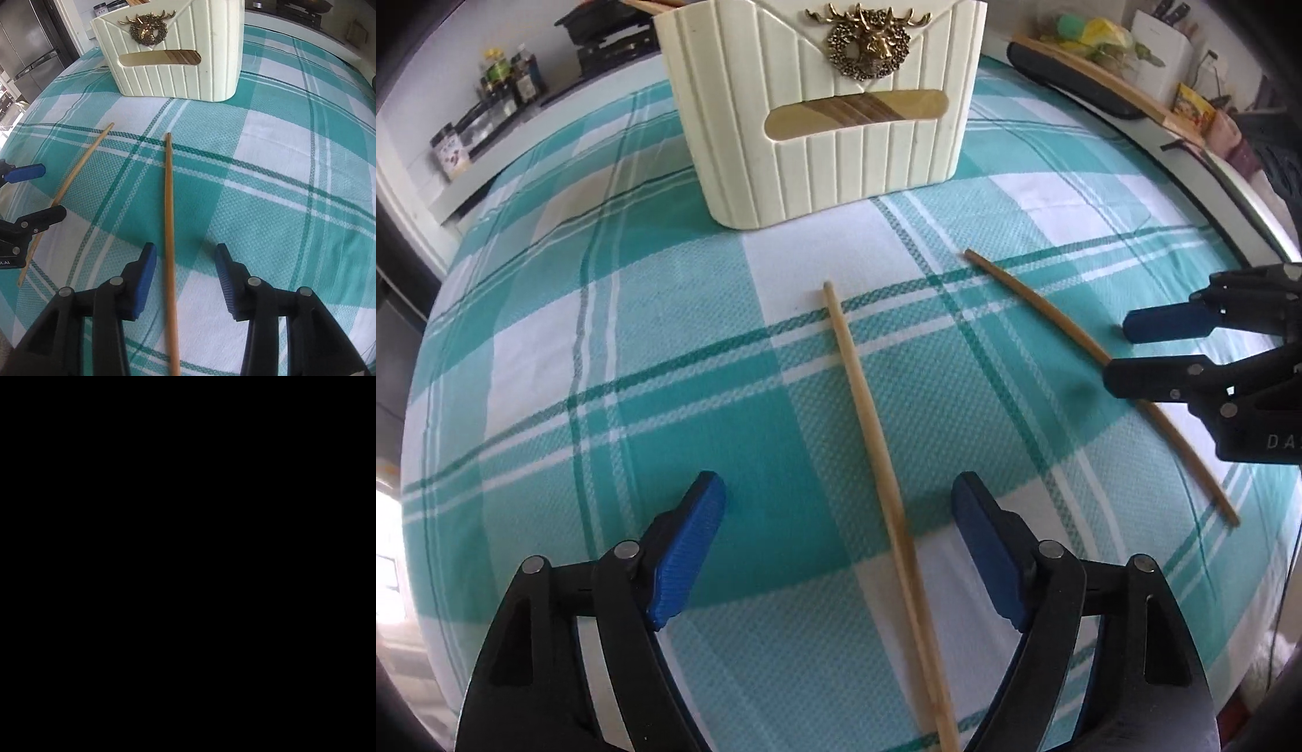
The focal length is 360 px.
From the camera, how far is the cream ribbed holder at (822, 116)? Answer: 5.0 inches
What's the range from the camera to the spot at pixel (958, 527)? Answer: 4.2 inches
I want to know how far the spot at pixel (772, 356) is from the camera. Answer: 5.5 inches
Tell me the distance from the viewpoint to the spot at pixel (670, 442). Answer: 4.9 inches
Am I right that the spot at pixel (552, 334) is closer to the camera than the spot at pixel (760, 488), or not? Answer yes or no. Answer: no
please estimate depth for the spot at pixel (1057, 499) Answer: 4.3 inches
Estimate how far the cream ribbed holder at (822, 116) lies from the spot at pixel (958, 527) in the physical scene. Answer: 6.9 inches
